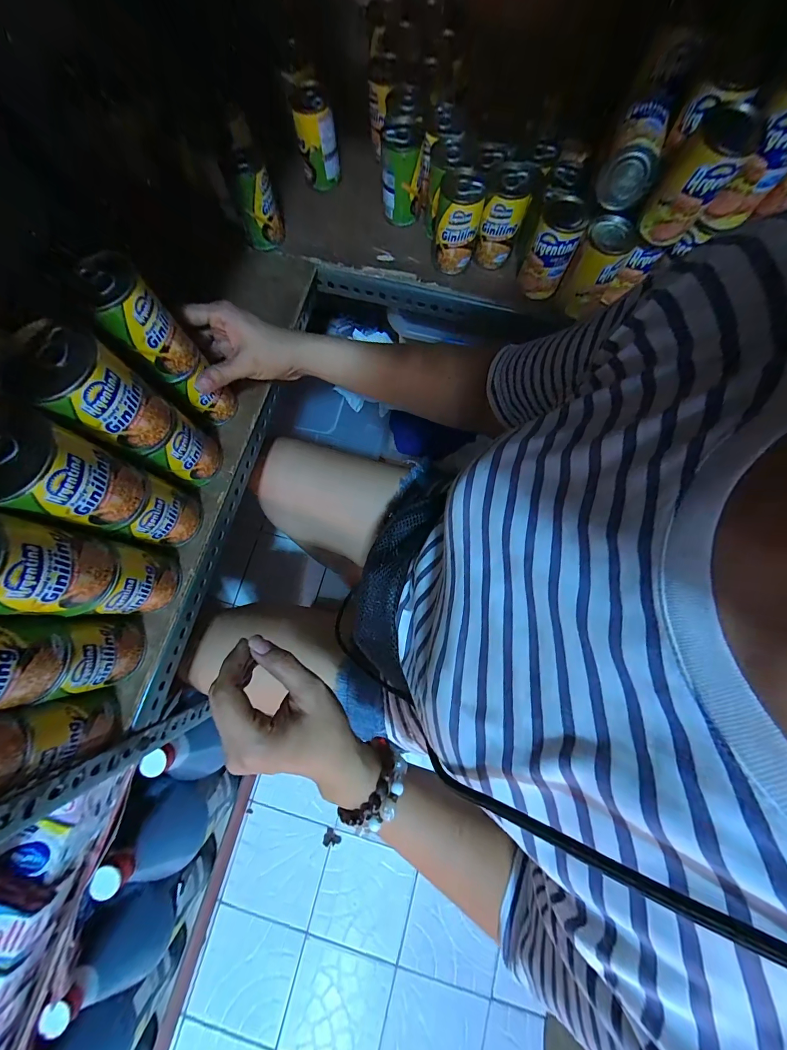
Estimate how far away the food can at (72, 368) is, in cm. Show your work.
Edge pixels: (10, 341), (172, 427)
True size ≈ 14.4 cm
Apparent size = √((172 − 10)² + (427 − 341)²) = 183 px
Focal length ≈ 350 px
Depth = focal length × true size ÷ apparent size = 350 × 14.4 ÷ 183 = 27.5 cm
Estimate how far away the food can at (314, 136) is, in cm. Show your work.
Edge pixels: (305, 82), (327, 191)
True size ≈ 14.8 cm
Apparent size = √((327 − 305)² + (191 − 82)²) = 111 px
Depth = focal length × true size ÷ apparent size = 350 × 14.8 ÷ 111 = 46.7 cm
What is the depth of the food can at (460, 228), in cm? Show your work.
Edge pixels: (467, 167), (447, 275)
True size ≈ 13.4 cm
Apparent size = √((467 − 447)² + (275 − 167)²) = 110 px
Depth = focal length × true size ÷ apparent size = 350 × 13.4 ÷ 110 = 42.6 cm
